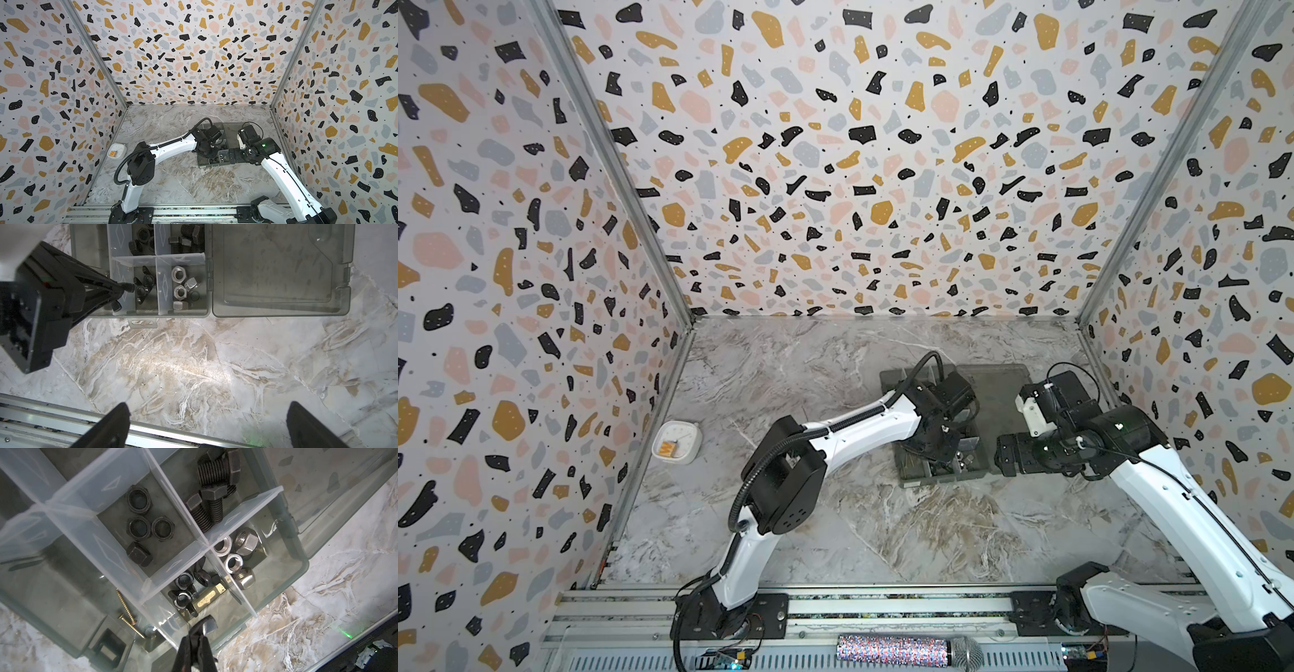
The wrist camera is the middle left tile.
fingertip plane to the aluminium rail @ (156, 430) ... 11.9 centimetres
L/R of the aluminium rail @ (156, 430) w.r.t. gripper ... left
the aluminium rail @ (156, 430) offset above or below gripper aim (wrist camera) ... down: 21.8 centimetres
